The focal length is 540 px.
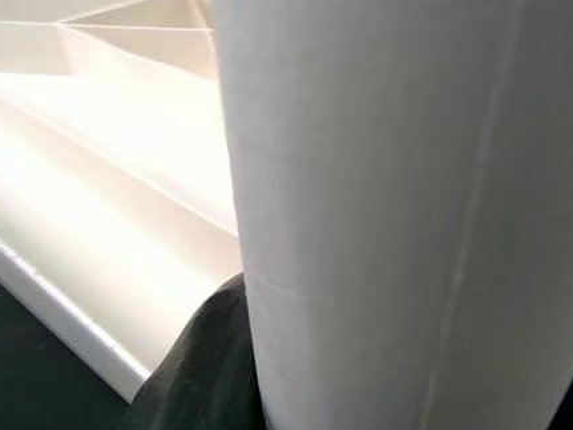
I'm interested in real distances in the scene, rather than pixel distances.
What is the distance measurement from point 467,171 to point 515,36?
1.2 centimetres

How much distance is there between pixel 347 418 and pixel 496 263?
0.022 metres

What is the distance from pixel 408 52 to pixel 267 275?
2.5 cm

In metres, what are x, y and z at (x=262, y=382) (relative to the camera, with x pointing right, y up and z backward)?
(-0.003, -0.019, -0.061)

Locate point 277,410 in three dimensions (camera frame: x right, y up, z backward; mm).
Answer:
(-1, -22, -60)

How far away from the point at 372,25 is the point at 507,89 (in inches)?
0.49

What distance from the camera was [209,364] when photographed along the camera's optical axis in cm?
6.1

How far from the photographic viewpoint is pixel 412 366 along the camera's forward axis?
0.050 meters

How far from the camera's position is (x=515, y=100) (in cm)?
4.4

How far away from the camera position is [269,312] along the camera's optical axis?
5.5 centimetres

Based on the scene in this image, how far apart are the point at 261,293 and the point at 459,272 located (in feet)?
0.065

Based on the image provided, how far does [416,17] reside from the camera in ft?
0.139

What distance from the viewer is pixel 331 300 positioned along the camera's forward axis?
0.050m

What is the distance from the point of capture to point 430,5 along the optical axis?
42mm

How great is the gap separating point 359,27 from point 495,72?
0.012 metres

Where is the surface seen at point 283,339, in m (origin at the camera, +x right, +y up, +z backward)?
(0.000, -0.013, -0.055)

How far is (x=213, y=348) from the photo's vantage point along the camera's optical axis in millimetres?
62

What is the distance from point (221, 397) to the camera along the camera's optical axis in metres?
0.057
